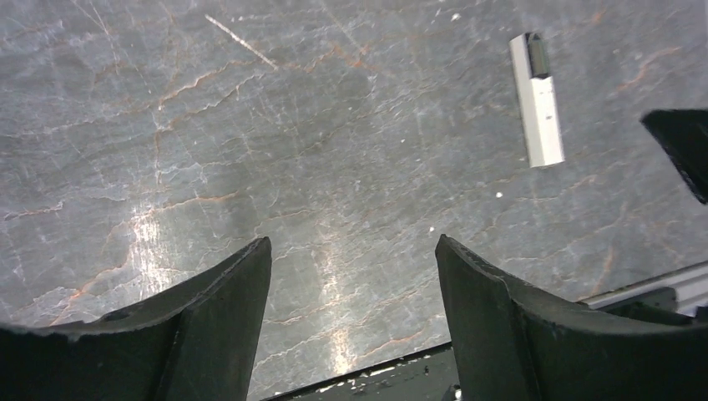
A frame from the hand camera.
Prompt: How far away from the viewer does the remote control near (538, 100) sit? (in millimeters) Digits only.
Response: 409

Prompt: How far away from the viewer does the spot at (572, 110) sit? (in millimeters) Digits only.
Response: 460

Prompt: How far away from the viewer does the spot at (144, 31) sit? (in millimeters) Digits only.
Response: 283

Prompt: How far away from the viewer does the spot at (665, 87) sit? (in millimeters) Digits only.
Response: 533

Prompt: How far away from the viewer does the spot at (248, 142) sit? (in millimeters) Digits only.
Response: 312

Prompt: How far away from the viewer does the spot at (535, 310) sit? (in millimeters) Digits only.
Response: 77

